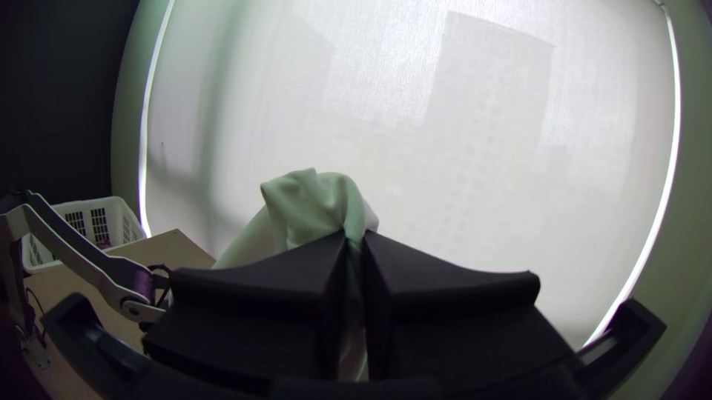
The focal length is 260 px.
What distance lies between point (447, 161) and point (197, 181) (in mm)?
766

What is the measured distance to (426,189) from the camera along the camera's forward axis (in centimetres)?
52.5

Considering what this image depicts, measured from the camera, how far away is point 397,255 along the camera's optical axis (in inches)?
2.63

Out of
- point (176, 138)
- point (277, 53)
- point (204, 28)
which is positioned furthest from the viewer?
point (176, 138)

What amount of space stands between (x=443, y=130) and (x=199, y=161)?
29.01 inches

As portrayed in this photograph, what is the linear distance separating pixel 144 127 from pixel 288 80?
0.83 m

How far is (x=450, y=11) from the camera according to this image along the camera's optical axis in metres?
0.45

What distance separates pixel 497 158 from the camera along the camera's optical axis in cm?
46.7

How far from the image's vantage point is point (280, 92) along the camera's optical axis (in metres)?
0.60

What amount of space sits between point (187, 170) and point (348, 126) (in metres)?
0.62

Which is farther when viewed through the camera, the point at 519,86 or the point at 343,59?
the point at 343,59

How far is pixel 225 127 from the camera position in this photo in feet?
2.21

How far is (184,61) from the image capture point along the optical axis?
2.329 feet

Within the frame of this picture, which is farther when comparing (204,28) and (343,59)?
(204,28)

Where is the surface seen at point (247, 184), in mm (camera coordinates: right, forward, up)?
(-308, 672, -40)

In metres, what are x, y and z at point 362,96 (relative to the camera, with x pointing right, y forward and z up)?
(0.012, 0.538, 0.159)

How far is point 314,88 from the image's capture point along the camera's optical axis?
1.869 ft

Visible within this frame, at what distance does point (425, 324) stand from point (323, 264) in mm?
31

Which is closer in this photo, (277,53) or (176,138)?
(277,53)

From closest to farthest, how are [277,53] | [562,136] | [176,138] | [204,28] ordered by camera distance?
[562,136]
[277,53]
[204,28]
[176,138]

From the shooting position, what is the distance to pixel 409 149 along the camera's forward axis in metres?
0.52

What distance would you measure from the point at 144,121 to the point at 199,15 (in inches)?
21.39

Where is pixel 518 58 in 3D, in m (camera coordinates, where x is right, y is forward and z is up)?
(0.338, 0.418, 0.233)
